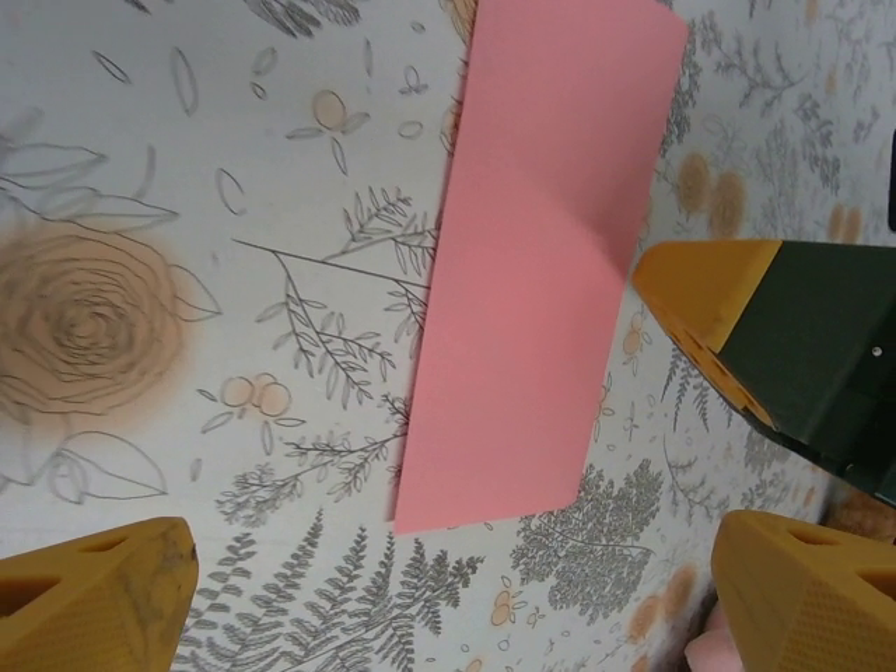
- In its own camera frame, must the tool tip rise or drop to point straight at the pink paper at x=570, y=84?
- up
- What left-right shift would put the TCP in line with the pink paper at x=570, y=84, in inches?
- right 1.7 in
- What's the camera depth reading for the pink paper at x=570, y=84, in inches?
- around 7.7 in
